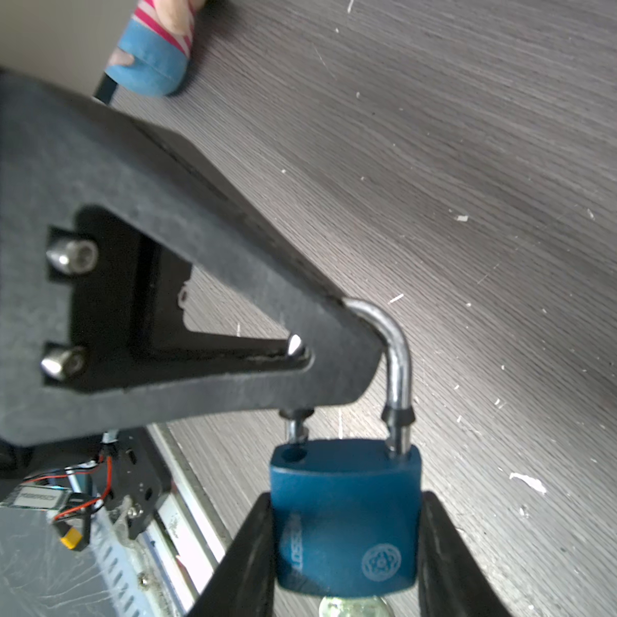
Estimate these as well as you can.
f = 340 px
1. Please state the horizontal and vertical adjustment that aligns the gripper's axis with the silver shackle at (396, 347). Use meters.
0.013 to the right / 0.044 up
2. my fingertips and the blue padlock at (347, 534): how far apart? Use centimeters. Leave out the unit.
1.3
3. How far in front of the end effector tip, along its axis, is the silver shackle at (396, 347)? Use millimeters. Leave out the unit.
8
